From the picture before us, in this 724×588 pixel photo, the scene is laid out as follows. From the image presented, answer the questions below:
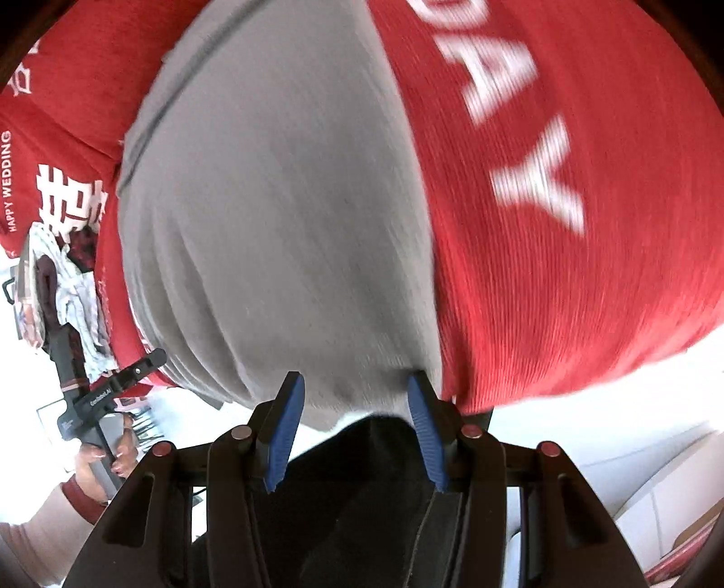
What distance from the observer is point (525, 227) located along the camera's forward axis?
0.08 meters

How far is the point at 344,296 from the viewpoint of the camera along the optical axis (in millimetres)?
120

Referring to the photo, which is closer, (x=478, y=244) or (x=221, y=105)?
(x=478, y=244)

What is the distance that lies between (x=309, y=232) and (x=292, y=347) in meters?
0.06

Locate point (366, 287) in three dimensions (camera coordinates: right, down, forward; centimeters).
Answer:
(0.4, -0.8, 11.3)

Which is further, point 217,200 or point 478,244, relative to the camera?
point 217,200

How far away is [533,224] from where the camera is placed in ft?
0.26

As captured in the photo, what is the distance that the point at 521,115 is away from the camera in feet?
0.21

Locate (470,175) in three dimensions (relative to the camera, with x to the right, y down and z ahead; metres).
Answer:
(0.039, -0.046, 0.082)

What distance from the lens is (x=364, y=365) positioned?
0.13 metres

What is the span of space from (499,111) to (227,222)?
0.14 meters

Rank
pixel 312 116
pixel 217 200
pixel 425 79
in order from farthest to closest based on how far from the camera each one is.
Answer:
pixel 217 200
pixel 312 116
pixel 425 79

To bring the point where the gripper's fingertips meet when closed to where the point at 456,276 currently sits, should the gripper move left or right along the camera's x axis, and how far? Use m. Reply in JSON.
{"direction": "right", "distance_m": 0.036}

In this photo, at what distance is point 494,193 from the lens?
0.08 metres

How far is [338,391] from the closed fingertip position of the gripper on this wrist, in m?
0.02

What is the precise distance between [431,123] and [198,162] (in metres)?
0.14

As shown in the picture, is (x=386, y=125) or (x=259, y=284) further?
(x=259, y=284)

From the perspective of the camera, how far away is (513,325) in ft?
0.32

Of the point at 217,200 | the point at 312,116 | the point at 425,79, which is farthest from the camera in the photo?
the point at 217,200

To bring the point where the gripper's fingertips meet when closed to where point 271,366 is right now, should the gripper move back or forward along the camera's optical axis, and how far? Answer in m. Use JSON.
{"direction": "forward", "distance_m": 0.033}

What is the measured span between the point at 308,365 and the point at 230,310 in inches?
2.45

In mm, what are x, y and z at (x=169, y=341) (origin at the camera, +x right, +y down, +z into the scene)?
(-193, 35, 239)

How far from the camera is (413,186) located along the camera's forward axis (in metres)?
0.09

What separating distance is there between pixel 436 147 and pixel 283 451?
118mm

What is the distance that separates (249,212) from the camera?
0.419 feet

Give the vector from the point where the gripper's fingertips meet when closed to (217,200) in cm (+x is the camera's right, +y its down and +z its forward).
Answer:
(-8.0, -9.8, 0.7)

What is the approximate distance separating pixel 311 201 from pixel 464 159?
6.3 cm
